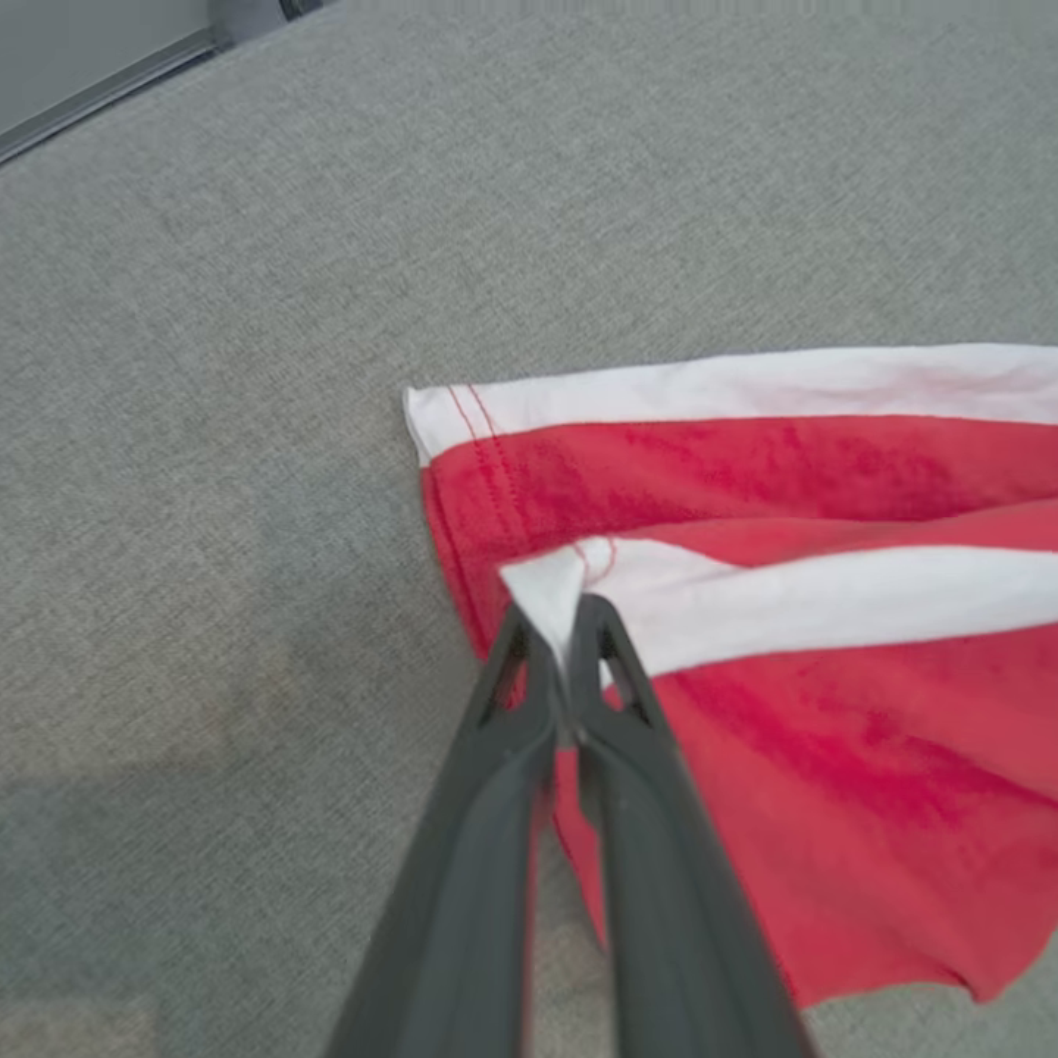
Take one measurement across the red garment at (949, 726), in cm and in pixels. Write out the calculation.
True span ≈ 18.2 cm
Endpoints: (938, 349), (958, 984)
Span in the image = √((958 − 938)² + (984 − 349)²) = 635 px
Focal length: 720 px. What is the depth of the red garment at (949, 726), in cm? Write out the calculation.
Distance from the camera = focal length × true span ÷ span in the image = 720 × 18.2 ÷ 635 = 20.6 cm
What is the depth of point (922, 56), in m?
0.281
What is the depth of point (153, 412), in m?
0.165
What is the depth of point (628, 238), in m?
0.215
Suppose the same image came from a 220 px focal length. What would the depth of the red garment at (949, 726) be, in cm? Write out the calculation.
Distance from the camera = focal length × true span ÷ span in the image = 220 × 18.2 ÷ 635 = 6.3 cm
